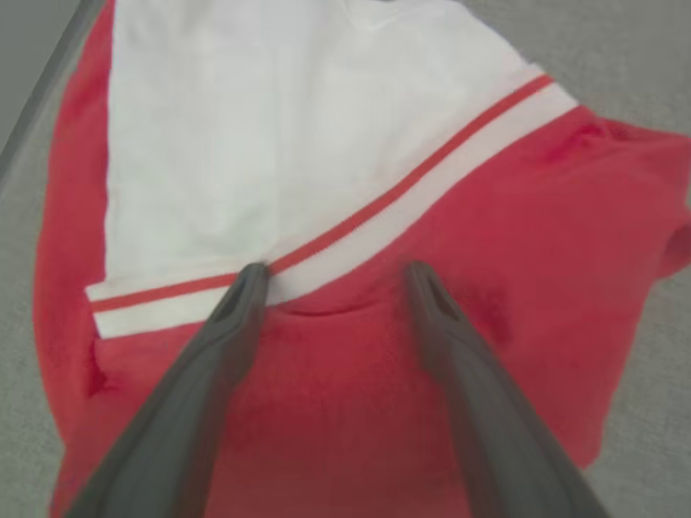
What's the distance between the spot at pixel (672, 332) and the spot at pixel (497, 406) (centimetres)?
My estimate is 14.0 centimetres.
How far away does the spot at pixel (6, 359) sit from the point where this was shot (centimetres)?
15.9 centimetres, roughly.
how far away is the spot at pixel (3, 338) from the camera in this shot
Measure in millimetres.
159 millimetres from the camera.
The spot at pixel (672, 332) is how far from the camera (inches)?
I'd say 5.8 inches.
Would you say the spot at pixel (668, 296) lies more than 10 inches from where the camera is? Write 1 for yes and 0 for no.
0
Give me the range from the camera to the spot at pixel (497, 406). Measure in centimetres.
6.4 centimetres.
